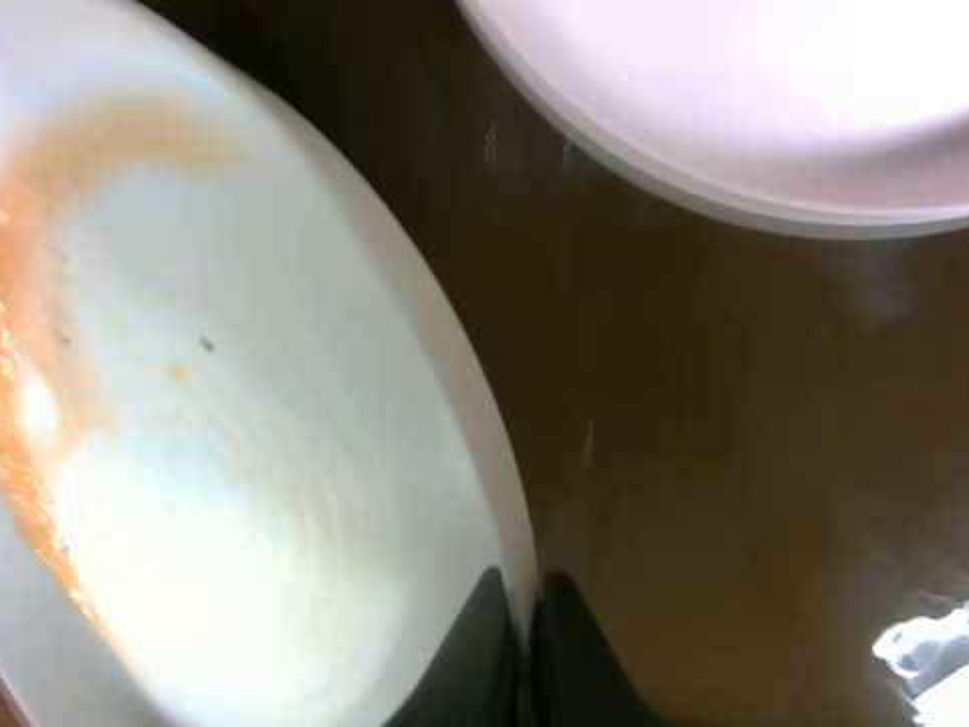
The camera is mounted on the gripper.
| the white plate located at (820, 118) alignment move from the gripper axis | Right by 5.9 centimeters / up by 6.1 centimeters. |
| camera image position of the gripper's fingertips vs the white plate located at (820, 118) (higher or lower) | Lower. |
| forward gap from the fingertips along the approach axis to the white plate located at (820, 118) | 6.8 centimeters. |
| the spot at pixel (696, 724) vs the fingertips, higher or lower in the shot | Lower. |
